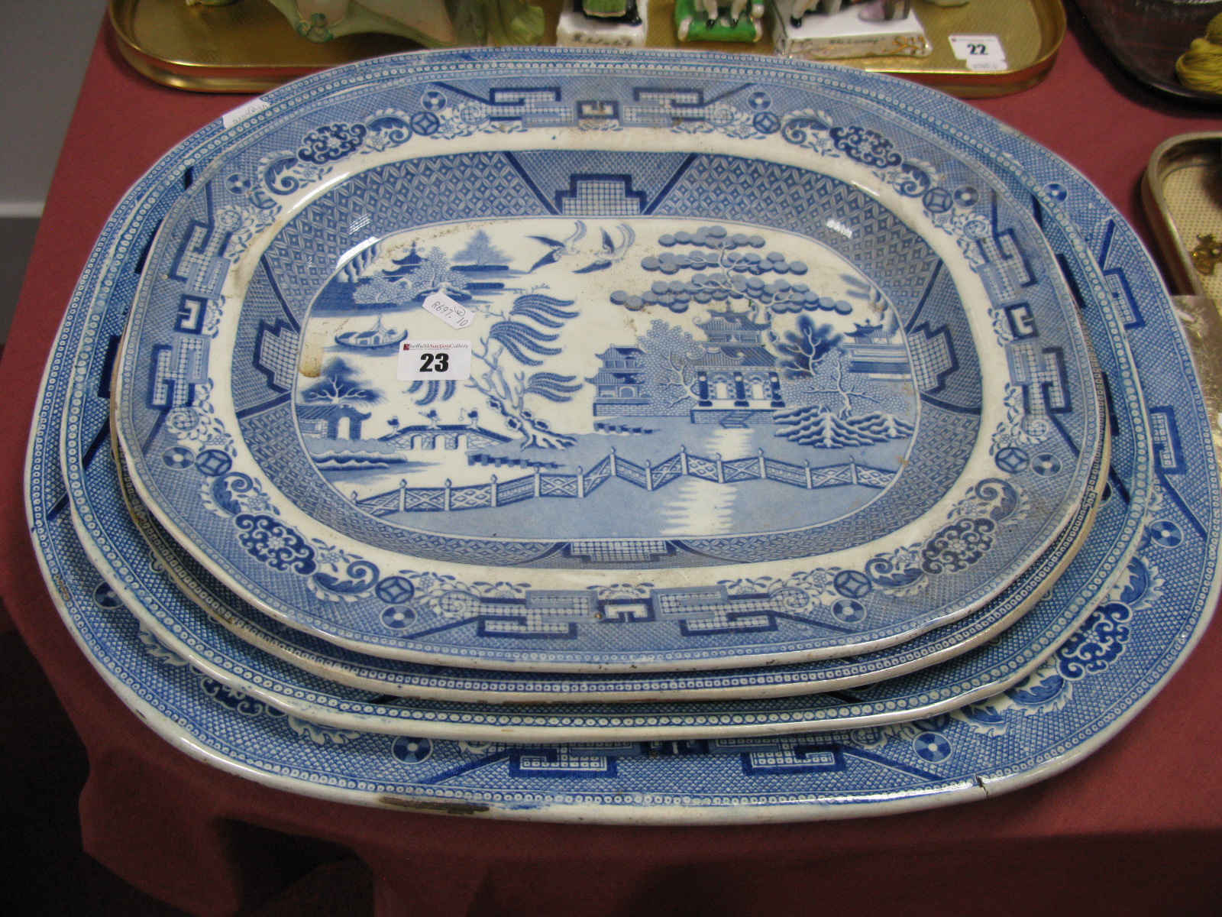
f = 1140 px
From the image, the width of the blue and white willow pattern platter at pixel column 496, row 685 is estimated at 360 millimeters.
